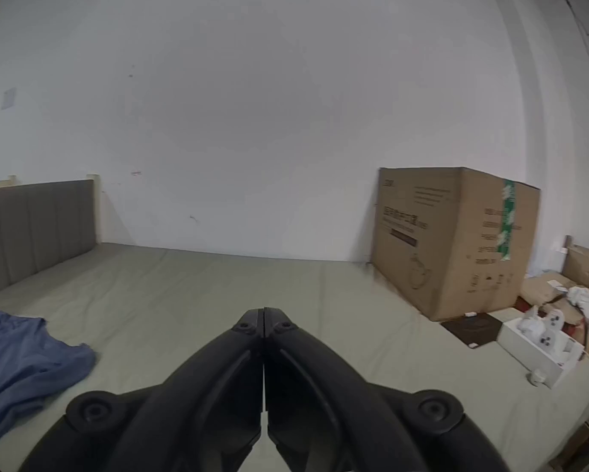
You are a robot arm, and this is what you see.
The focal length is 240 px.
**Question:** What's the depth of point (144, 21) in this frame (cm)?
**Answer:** About 80.6 centimeters.

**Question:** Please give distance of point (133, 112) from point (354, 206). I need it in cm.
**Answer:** About 126.2 centimeters.

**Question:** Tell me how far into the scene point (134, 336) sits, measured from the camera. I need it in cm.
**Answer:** About 48.0 centimeters.

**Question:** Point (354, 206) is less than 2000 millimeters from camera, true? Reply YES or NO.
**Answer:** YES.

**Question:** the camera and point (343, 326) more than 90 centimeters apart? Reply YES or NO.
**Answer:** NO.

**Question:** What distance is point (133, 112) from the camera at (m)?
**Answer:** About 0.953 meters.

